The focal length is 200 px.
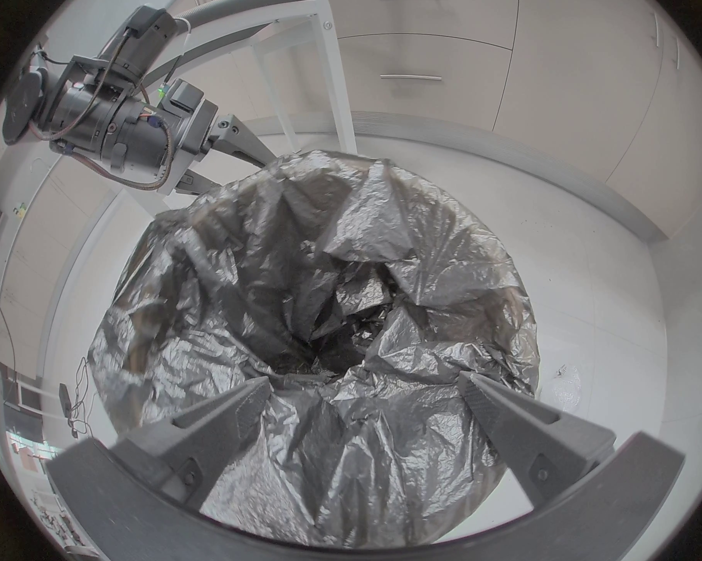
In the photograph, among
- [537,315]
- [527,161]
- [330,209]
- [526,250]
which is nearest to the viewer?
[330,209]

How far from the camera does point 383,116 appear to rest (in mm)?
498

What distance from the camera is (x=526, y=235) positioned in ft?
1.166

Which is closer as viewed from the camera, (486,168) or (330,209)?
(330,209)

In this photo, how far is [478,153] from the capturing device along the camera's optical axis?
49.0cm

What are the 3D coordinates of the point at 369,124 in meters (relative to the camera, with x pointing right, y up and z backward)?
(0.059, 0.529, -0.570)

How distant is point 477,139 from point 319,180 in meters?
0.621

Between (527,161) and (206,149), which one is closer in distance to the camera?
(206,149)

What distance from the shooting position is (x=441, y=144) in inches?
20.92

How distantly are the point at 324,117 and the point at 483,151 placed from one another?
550 mm

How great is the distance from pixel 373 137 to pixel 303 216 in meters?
0.655

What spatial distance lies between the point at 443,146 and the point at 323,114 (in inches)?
16.87

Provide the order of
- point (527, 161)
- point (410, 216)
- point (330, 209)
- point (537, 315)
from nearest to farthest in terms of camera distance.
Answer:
point (410, 216) < point (330, 209) < point (537, 315) < point (527, 161)

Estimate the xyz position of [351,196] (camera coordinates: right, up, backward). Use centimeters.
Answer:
(0.0, 5.1, -11.5)

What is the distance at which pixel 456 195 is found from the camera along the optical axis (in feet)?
1.412

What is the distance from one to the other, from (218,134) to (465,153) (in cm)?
67.6

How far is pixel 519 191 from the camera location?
1.365 feet

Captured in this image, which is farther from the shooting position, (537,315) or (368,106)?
(368,106)

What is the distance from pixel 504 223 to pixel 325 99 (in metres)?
0.628

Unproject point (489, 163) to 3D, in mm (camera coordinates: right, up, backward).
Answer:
(420, 359, -478)

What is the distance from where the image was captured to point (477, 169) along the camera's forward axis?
46.9cm

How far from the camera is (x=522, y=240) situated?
0.352 metres

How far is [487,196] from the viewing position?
0.418m
